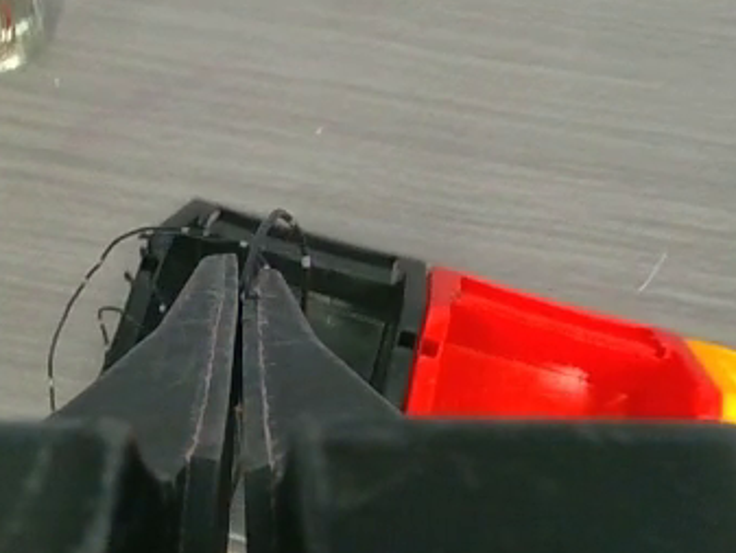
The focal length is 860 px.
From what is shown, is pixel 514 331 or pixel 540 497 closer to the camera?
pixel 540 497

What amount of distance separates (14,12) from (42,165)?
84 millimetres

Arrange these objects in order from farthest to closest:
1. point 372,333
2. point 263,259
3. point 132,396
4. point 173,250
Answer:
point 372,333, point 263,259, point 173,250, point 132,396

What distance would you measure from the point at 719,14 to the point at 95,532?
0.571 meters

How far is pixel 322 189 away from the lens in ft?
1.515

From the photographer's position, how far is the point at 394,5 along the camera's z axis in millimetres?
510

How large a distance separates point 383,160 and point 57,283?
0.186 metres

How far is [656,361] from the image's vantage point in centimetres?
40.2

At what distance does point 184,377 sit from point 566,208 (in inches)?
15.88

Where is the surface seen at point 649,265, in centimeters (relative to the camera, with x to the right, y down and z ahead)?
(14.5, -0.7, 46.9)

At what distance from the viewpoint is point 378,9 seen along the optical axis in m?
0.508

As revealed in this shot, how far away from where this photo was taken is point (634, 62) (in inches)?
20.23

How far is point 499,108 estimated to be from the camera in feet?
1.615

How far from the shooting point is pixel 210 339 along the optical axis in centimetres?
10.7

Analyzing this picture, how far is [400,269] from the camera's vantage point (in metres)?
0.398

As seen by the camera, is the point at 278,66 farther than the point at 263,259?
Yes

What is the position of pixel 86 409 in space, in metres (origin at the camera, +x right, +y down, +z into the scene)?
(-0.028, 0.013, 0.084)

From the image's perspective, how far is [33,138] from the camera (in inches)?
17.79

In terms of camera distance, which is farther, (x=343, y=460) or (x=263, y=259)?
(x=263, y=259)

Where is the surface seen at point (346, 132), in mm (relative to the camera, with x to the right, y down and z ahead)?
(-12, -81, 475)

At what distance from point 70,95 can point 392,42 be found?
19.0 centimetres

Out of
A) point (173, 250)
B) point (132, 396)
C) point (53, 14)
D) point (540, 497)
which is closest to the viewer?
point (540, 497)

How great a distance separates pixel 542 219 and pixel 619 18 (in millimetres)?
148
